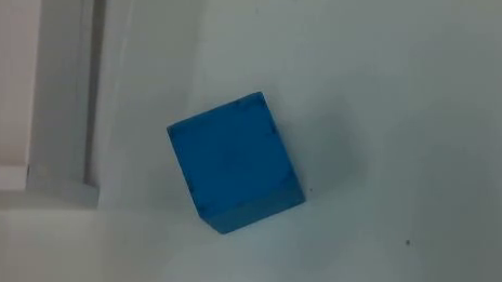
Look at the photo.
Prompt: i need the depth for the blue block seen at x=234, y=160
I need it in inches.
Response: 12.3

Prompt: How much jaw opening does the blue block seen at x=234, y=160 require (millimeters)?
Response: 50

